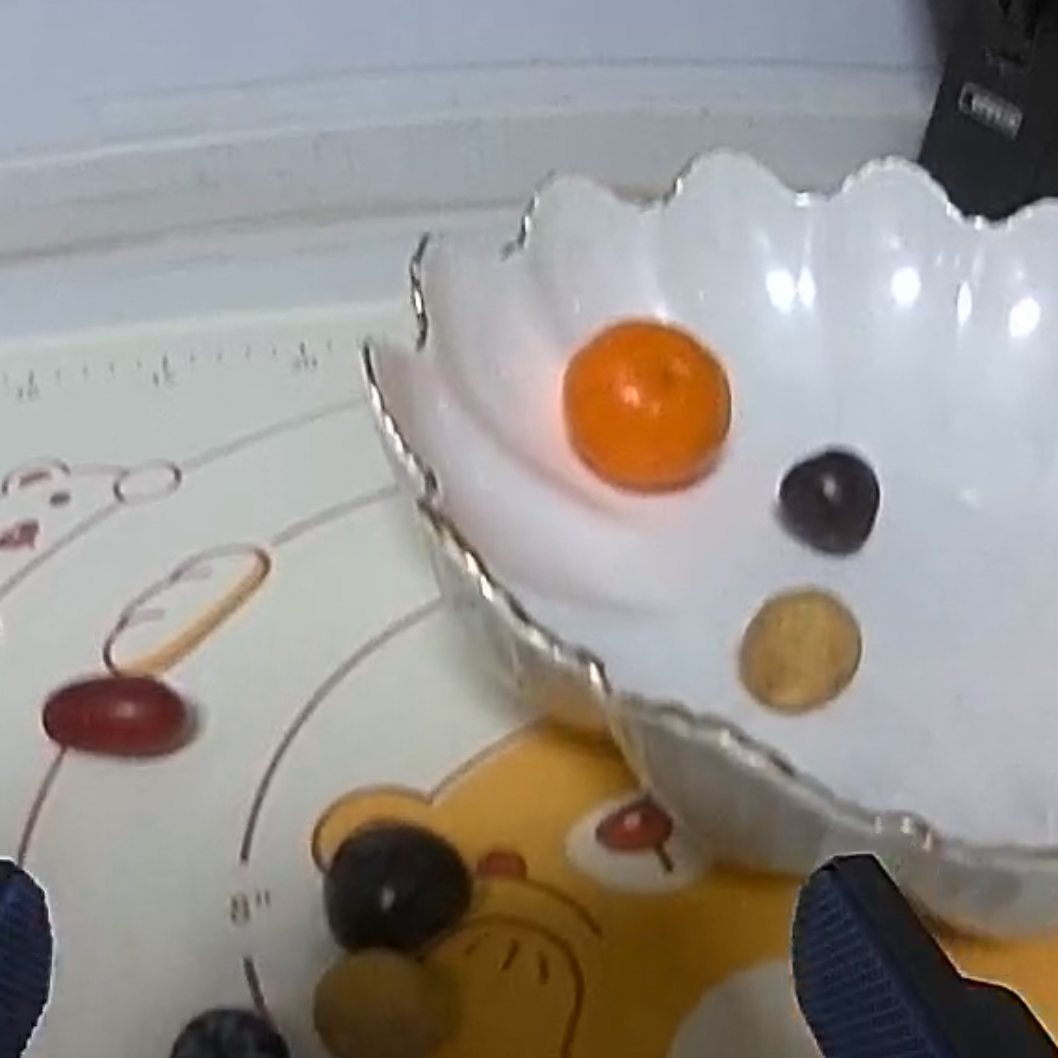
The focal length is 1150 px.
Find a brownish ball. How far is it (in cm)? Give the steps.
Pixel: (387, 1010)
Opposite edges: (312, 1013), (457, 1013)
Apparent span = 457 - 312 = 145 px
Real span ≈ 2.6 cm
Distance from the camera = focal length × real span / apparent span = 1150 × 2.6 / 145 = 20.6 cm
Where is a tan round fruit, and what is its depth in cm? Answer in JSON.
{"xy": [799, 652], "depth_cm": 24.0}
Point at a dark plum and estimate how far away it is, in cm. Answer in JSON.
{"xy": [396, 890], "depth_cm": 20.5}
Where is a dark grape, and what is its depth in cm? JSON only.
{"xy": [826, 500], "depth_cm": 28.2}
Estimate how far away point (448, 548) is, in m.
0.199
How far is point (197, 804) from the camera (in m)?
0.247
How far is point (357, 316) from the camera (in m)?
0.423
